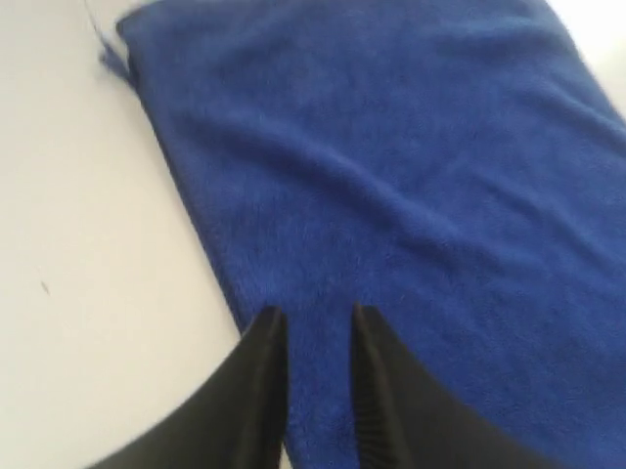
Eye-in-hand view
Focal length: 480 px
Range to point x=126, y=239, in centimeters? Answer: About 23.8 centimeters.
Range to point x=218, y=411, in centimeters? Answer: About 8.6 centimeters.
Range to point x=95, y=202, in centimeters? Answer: About 24.2 centimeters.
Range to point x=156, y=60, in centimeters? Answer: About 26.5 centimeters.
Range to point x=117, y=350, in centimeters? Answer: About 21.8 centimeters.
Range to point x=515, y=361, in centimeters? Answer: About 24.4 centimeters.
